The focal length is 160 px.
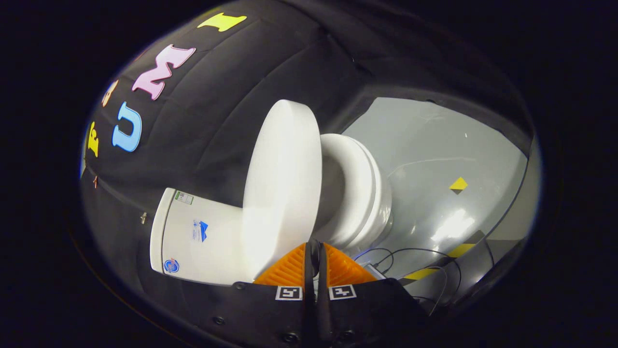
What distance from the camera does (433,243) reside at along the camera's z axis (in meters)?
0.39

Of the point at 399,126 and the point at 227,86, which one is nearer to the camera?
the point at 227,86

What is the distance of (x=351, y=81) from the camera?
34.10 inches

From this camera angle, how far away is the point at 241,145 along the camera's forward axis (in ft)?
2.73

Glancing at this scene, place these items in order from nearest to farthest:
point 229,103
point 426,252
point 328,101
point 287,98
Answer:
point 426,252 < point 229,103 < point 287,98 < point 328,101

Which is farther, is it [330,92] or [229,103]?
[330,92]

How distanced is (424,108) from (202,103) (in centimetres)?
127.1

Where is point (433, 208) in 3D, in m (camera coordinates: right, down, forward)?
(0.473, 0.144, 0.463)

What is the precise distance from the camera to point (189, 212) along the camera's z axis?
38.3 centimetres

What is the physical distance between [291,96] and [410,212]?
0.91 m

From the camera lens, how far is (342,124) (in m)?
1.10

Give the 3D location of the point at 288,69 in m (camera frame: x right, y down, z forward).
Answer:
(-0.135, -0.676, 0.649)

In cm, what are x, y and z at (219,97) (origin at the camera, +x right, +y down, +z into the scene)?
(-47.9, -46.3, 58.4)

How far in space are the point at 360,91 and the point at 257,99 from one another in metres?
0.73

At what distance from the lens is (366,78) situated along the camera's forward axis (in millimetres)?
765

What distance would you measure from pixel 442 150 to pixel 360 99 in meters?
0.74

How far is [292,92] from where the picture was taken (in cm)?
76.1

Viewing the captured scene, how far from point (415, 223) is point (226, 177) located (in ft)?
3.56

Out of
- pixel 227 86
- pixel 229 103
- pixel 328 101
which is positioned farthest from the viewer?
pixel 328 101

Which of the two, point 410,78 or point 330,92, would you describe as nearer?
point 410,78

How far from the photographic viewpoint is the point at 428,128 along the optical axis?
2.120ft

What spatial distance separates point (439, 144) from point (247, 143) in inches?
42.23

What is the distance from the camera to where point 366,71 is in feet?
2.30
